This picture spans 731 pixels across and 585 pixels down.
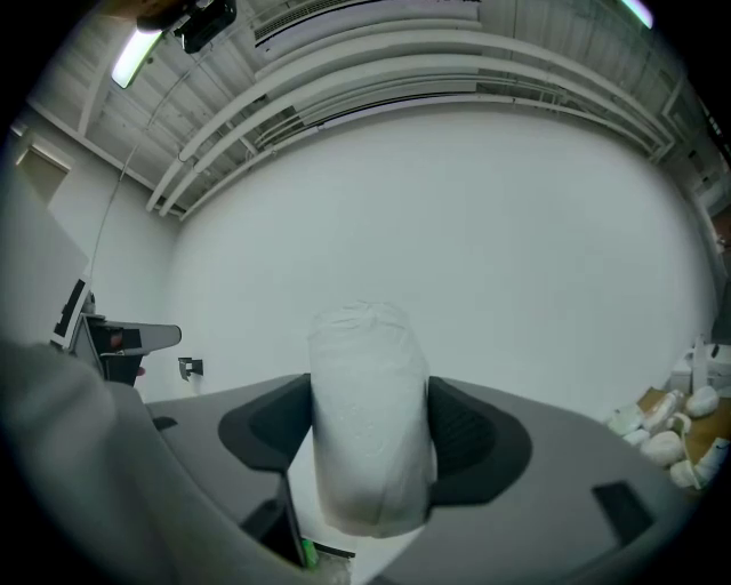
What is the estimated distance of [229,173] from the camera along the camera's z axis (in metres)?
1.312

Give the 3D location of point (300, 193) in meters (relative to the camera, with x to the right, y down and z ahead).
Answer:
(-0.359, -0.525, 0.822)

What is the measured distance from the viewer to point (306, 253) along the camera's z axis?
703 millimetres

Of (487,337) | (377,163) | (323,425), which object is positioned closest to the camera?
(323,425)

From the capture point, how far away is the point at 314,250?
2.274ft

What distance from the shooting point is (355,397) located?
73 mm

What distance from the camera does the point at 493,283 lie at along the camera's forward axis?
1.556 ft

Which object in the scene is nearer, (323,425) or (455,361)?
(323,425)

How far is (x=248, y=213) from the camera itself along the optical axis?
0.928 metres

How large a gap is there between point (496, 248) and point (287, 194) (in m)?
1.042

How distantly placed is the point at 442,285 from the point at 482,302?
0.447 feet

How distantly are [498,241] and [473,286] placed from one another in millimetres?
195

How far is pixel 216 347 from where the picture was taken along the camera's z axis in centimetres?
73.3

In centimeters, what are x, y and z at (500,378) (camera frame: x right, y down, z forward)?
(39.7, 26.1, 40.6)

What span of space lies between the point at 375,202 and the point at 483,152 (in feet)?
2.031

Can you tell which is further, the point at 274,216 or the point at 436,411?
the point at 274,216

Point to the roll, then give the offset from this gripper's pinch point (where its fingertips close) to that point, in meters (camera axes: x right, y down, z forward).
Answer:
[371, 417], offset (0.009, 0.005, -0.038)

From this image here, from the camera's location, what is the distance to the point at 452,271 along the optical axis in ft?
1.703
